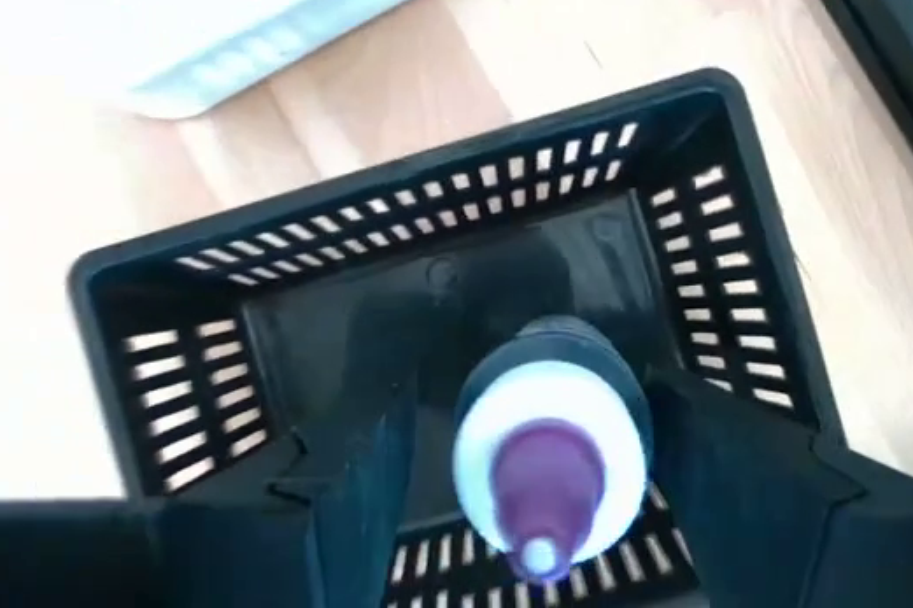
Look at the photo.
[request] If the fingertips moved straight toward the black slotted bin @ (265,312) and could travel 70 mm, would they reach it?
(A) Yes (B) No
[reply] (B) No
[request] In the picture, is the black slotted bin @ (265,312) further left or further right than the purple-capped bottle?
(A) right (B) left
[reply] (B) left
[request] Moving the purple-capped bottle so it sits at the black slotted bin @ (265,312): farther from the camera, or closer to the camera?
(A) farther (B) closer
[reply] (A) farther
